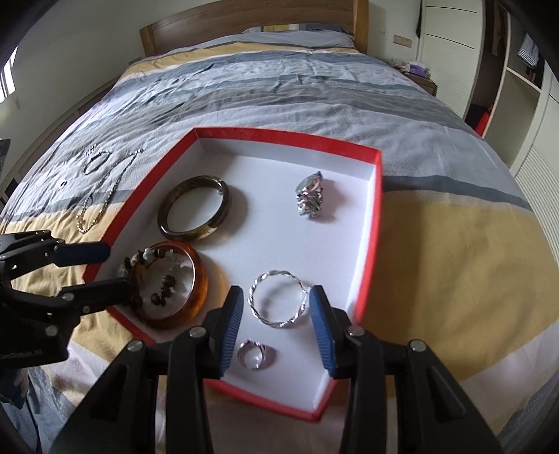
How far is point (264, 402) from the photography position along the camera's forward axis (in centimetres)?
8.4

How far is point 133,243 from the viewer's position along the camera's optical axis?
177 mm

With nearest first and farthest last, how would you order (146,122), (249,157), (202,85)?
(249,157) → (146,122) → (202,85)

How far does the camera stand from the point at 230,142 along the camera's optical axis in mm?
221

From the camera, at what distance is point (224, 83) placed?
0.47m

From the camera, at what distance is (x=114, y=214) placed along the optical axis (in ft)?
0.66

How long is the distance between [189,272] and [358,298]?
12.6 centimetres

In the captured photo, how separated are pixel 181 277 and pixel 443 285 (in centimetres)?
20.9

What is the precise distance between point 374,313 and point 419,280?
0.05 metres

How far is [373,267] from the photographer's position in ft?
0.37

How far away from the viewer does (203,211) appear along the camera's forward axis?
194 millimetres

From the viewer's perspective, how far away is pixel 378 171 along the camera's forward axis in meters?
0.16

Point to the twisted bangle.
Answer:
(278, 302)

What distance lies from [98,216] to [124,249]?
0.10 m

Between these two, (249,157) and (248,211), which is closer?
(248,211)

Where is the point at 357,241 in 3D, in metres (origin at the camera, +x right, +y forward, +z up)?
(0.065, 0.163, -0.005)

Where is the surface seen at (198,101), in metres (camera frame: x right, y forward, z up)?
(-0.170, 0.381, 0.291)

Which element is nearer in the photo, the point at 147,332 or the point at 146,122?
the point at 147,332
